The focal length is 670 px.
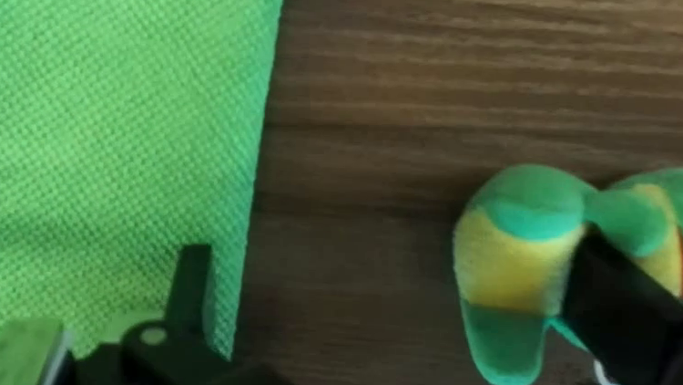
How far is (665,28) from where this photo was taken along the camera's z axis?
0.167 meters

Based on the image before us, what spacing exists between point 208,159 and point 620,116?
10.2 cm

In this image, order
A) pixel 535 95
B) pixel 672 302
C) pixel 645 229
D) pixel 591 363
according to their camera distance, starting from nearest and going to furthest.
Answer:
pixel 672 302 < pixel 645 229 < pixel 535 95 < pixel 591 363

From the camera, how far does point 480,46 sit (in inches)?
6.51

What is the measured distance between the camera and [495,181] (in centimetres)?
16.0

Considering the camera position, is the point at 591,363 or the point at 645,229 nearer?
the point at 645,229

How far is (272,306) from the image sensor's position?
0.182 metres

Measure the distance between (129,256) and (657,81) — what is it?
0.442ft

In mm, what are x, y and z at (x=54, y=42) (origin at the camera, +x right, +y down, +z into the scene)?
(-64, -33, 144)

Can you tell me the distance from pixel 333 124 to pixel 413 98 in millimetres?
21

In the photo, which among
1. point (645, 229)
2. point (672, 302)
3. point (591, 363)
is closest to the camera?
point (672, 302)

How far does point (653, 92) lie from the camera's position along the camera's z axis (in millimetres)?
172

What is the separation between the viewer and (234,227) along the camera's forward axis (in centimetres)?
16.0

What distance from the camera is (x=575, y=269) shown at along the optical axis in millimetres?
150

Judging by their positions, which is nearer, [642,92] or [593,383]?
[642,92]

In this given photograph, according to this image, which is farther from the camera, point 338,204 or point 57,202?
point 338,204

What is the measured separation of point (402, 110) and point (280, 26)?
36 millimetres

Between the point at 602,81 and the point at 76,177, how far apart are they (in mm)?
129

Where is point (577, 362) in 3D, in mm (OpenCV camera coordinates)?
(65, 47, 192)

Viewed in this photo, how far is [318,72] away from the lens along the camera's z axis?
16.5 cm

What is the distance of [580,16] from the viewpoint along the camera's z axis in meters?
0.165

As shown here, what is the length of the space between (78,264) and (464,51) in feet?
0.348

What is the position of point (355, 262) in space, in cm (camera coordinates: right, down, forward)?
(0.4, 1.9, 17.9)
